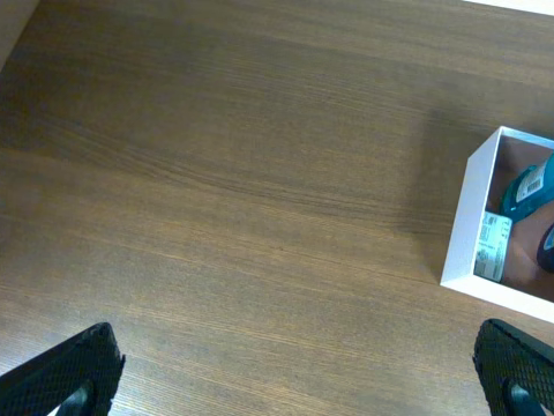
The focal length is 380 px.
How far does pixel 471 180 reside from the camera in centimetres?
47.3

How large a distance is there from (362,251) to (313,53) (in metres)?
0.324

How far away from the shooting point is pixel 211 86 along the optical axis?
58.5 centimetres

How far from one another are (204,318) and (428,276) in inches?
11.44

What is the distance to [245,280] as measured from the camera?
488 mm

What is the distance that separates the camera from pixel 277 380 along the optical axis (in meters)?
0.447

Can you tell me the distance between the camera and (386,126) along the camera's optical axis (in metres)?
0.543

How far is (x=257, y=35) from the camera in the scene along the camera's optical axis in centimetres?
61.1

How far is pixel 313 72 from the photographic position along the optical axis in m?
0.581

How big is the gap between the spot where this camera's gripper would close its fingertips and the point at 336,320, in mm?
390

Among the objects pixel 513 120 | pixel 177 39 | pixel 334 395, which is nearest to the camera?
pixel 334 395

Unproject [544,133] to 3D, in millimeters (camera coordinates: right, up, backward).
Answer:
(394, 110, -521)

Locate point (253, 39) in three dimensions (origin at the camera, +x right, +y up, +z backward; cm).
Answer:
(-3.7, 27.1, -60.8)

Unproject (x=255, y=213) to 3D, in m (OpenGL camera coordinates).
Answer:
(-0.028, -0.007, -0.515)

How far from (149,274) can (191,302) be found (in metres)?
0.067

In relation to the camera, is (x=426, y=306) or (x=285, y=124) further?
(x=285, y=124)

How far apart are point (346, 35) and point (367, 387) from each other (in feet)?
1.705

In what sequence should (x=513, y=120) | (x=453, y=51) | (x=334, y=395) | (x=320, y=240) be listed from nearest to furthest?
(x=334, y=395) < (x=320, y=240) < (x=513, y=120) < (x=453, y=51)

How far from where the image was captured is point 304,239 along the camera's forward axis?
0.499 metres

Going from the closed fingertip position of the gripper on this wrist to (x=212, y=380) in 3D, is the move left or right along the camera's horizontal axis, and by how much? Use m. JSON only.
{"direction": "left", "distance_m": 0.082}

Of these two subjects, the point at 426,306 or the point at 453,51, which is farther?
the point at 453,51

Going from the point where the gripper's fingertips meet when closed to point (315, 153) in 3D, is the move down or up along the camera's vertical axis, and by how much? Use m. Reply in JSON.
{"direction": "up", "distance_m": 0.113}

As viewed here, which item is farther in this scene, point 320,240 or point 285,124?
point 285,124

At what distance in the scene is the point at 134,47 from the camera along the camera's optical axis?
0.618 metres

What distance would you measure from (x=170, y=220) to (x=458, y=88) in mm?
470

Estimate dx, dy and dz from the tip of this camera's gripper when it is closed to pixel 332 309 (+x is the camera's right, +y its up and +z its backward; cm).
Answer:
(6.5, -9.3, -37.3)

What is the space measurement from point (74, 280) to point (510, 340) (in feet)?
1.750
